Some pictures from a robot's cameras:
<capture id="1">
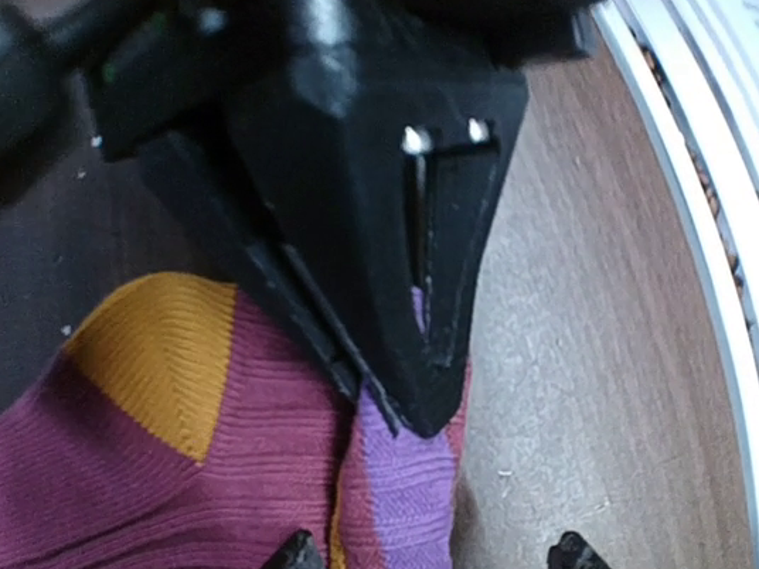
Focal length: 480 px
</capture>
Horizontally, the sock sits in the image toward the left.
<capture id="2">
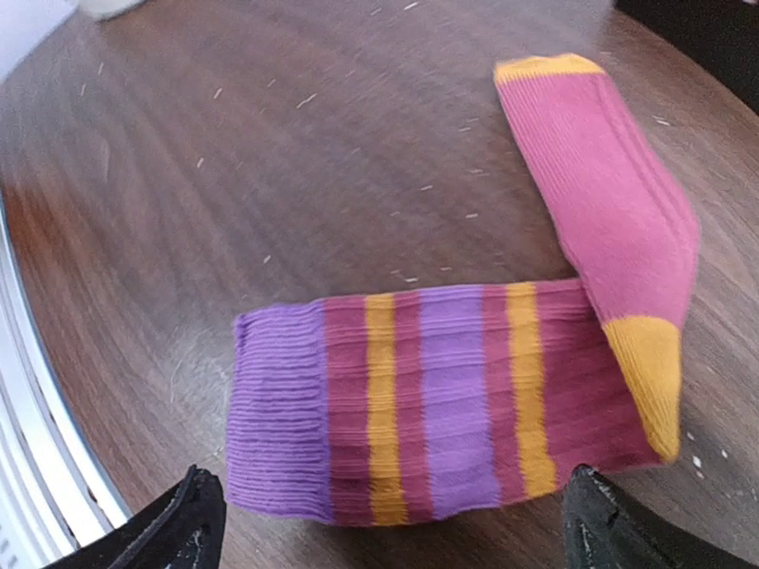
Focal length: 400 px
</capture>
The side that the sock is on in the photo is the right.
